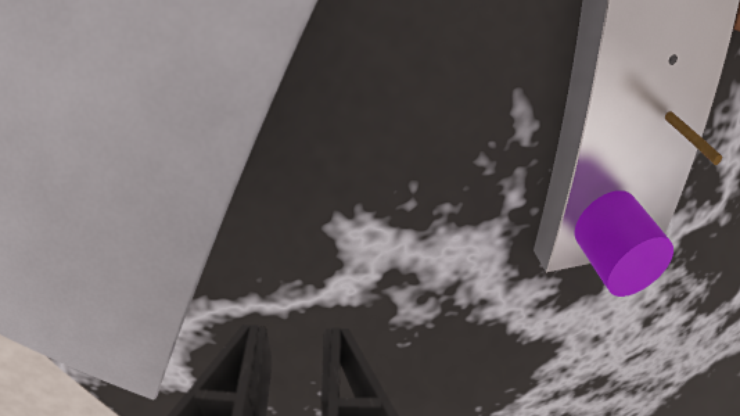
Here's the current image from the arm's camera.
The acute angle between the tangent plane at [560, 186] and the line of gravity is 0°.
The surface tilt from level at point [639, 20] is 0°.
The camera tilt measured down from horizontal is 50°.
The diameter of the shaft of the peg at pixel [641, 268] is 3.2 cm.
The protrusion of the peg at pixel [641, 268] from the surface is 3.0 cm.
